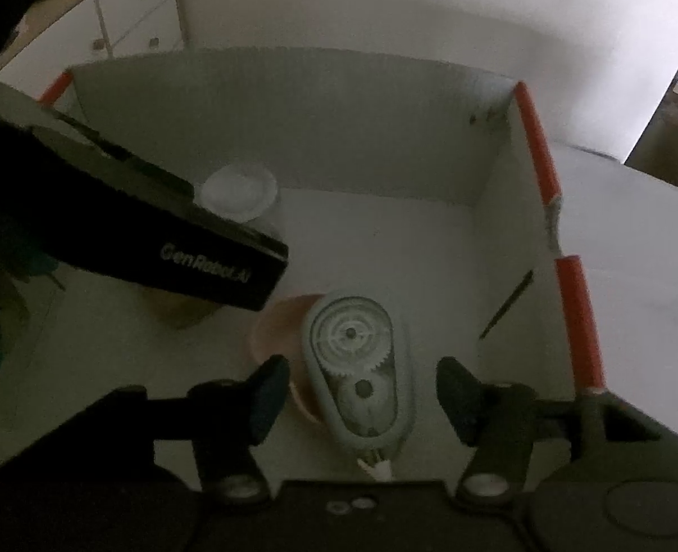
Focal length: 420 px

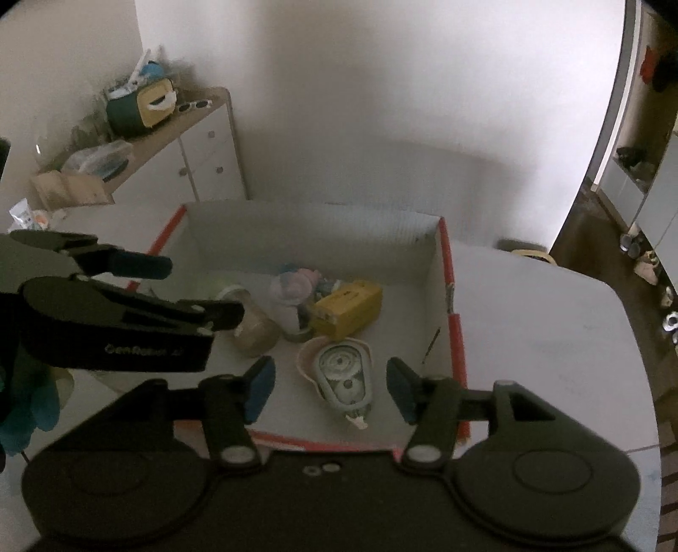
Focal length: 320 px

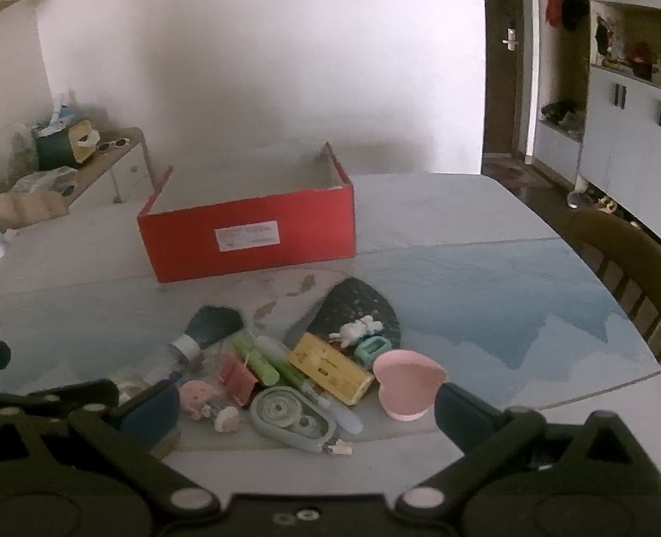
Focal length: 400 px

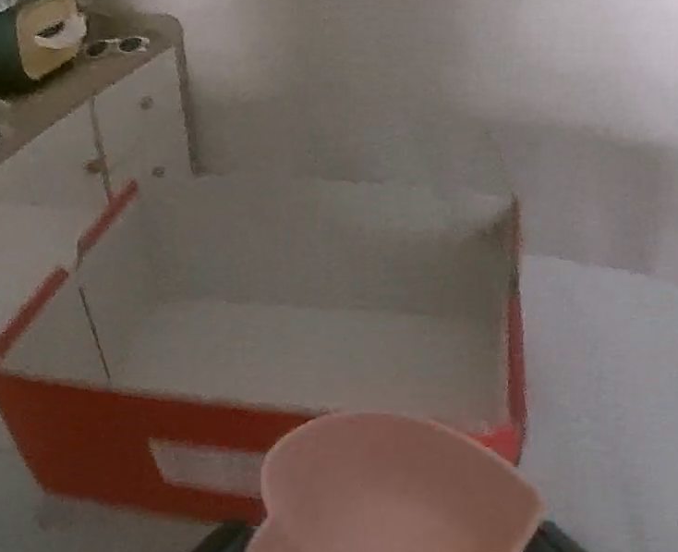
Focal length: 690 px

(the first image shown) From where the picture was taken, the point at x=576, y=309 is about 0.122 metres away.
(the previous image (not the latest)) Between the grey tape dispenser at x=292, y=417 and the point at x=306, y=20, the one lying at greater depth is the point at x=306, y=20.
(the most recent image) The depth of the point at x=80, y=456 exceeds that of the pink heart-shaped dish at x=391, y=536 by 0.202 metres.
